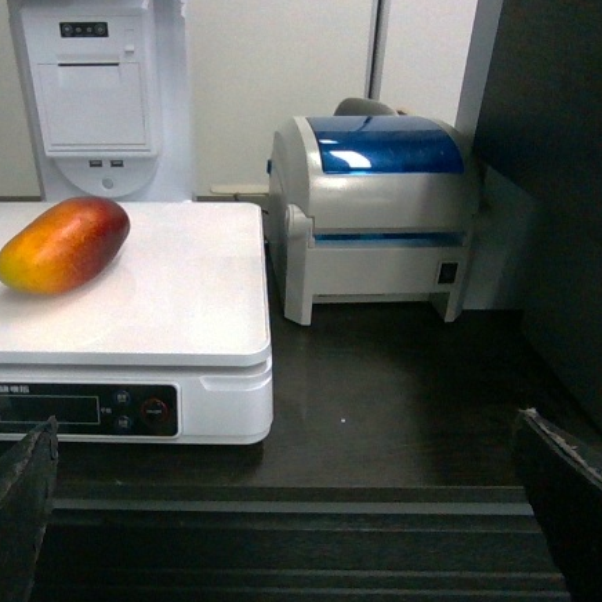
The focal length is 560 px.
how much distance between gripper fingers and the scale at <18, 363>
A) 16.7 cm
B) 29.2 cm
B)
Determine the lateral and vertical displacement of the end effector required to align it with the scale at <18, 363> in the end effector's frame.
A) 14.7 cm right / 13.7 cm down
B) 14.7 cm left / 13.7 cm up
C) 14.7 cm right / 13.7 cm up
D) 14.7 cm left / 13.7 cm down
D)
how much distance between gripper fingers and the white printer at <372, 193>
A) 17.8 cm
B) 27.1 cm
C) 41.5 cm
C)
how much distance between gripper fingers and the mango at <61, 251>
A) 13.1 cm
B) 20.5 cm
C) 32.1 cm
C)
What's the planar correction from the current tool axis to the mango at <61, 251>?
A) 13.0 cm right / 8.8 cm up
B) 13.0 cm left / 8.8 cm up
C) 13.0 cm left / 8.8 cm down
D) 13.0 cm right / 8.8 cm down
C)
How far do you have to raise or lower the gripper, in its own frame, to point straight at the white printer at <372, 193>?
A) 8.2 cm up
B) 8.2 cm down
B)
